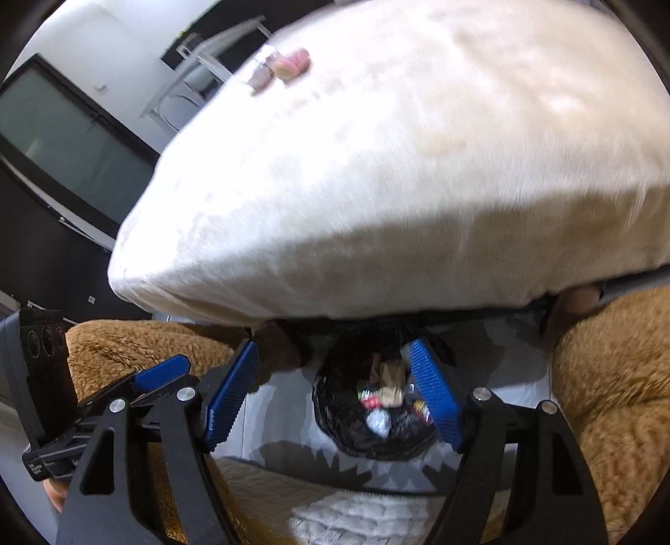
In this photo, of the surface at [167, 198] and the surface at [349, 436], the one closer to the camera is the surface at [167, 198].
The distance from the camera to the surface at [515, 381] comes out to 386 mm.
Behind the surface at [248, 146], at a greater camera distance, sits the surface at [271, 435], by 383 mm.
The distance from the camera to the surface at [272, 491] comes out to 305 mm.
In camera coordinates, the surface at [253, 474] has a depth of 365 mm.
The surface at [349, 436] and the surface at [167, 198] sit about 486 mm from each other.
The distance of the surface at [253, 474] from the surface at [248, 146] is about 522 mm.
